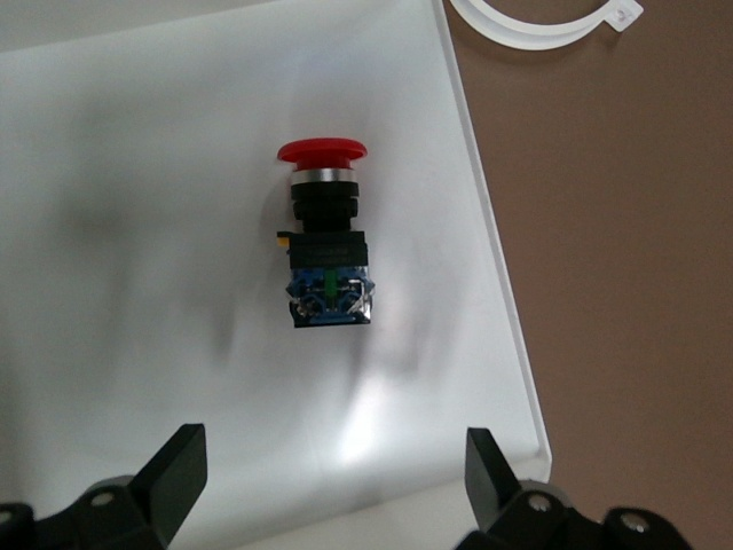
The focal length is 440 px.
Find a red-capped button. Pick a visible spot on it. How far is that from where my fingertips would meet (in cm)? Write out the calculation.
Where the fingertips would meet: pixel (340, 438), depth ≈ 16.4 cm
Red-capped button: pixel (314, 154), depth ≈ 18.7 cm
Forward = object depth − fingertip depth = 18.7 − 16.4 = 2.3 cm
Right of the fingertips ≈ -1.2 cm
Down from the fingertips ≈ -11.2 cm
Total distance = √(forward² + right² + down²) = √(2.3² + (-1.2)² + (-11.2)²) = 11.5 cm
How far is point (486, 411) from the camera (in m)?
0.220
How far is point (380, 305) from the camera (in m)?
0.215
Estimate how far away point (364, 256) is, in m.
0.188
